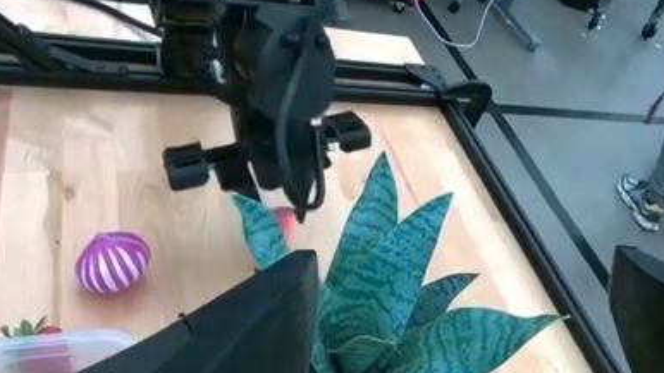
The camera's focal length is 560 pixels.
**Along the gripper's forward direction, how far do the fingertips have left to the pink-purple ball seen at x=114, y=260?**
30.0 cm

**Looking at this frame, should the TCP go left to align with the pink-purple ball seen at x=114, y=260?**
yep

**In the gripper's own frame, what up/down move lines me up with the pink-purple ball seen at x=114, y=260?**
down 16.7 cm

